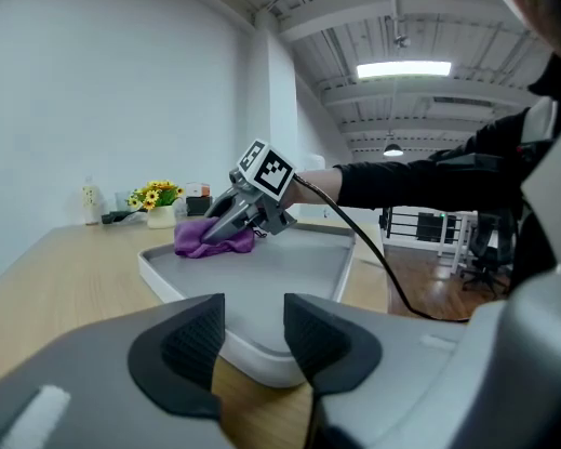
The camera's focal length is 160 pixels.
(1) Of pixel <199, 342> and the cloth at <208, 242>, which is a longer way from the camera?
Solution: The cloth at <208, 242>, I'd say.
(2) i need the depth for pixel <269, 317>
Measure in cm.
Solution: I'd estimate 12.6 centimetres.
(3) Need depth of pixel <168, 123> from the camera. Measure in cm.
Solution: Somewhere near 71.6 centimetres.
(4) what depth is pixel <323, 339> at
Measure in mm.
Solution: The camera is 74 millimetres from pixel <323, 339>.
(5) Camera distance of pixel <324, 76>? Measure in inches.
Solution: 93.7 inches.
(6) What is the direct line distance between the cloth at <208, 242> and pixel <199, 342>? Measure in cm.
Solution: Around 18.3 centimetres.
